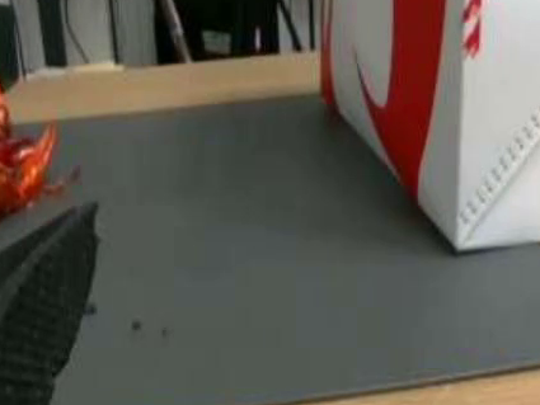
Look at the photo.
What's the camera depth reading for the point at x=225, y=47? About 287.7 cm
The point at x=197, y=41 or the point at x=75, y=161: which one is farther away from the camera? The point at x=197, y=41
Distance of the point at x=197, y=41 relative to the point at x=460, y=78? About 272.4 cm
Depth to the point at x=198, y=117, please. About 53.0 cm
